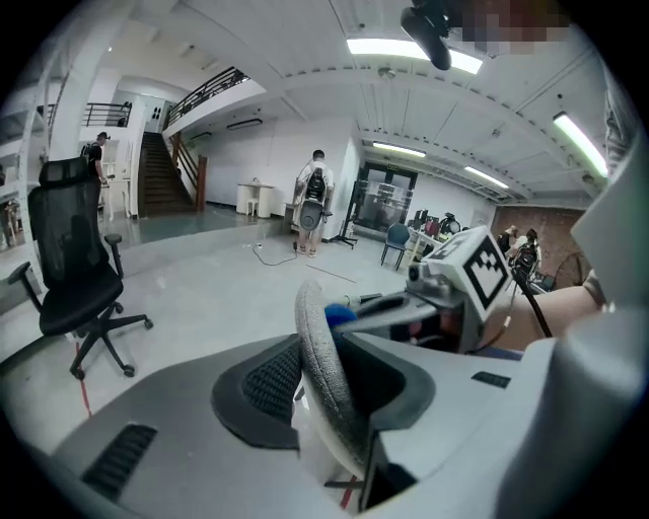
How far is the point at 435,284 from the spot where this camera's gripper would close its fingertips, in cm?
11.8

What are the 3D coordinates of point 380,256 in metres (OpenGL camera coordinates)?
(1.345, 0.089, -3.401)

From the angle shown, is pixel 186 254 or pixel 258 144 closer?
pixel 186 254

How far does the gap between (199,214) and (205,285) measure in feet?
8.008

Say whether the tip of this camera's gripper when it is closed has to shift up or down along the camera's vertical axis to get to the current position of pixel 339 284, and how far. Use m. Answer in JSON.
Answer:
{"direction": "down", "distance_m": 0.236}

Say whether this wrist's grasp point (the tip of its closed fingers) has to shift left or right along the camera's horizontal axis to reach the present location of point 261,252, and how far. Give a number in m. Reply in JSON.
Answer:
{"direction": "left", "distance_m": 0.940}

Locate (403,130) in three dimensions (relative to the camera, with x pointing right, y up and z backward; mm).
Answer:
(1819, 2950, -2599)

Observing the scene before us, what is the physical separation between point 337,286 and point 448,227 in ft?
5.994

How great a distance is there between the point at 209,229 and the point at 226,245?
0.367 m

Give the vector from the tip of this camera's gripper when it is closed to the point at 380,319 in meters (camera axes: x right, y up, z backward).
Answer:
(0.046, -0.001, -0.021)

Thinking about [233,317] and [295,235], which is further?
[295,235]

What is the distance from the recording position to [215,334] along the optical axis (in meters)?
0.867

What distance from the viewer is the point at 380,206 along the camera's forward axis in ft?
15.928

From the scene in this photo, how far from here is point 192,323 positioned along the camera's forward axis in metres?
0.868

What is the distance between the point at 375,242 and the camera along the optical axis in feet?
15.619

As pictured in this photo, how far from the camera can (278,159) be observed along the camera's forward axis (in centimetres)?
333.8

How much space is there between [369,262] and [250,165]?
401.4 cm

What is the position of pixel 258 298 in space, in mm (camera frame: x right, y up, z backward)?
(-583, -343, -1313)

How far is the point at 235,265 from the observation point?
5.761 feet

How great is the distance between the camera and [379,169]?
4.514m

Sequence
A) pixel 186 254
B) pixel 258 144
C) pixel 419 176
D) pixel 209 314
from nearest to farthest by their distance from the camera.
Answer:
pixel 209 314
pixel 186 254
pixel 258 144
pixel 419 176

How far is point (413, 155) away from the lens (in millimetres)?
3543

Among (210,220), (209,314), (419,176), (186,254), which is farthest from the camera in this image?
(419,176)

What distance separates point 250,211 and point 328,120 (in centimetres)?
280.9

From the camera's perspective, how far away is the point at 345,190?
354.5 centimetres

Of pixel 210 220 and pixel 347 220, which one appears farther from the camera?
pixel 347 220

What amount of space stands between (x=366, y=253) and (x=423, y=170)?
345.0 cm
